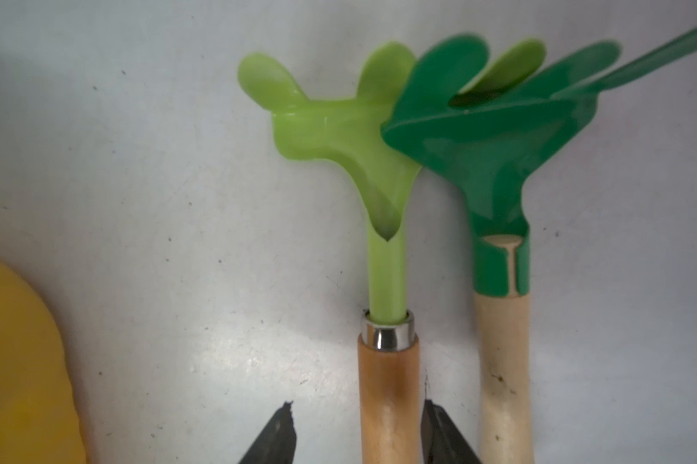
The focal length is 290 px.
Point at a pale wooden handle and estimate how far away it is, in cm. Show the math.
Pixel: (507, 452)
Edges: (481, 403), (529, 401)
Size in pixels = √((529 - 481)² + (403 - 401)²) = 48 px
Real size ≈ 1.7 cm
Distance from the camera = focal length × real size / size in pixels = 290 × 1.7 / 48 = 10.3 cm
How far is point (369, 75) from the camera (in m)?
0.09
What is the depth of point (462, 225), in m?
0.11
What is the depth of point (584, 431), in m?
0.13
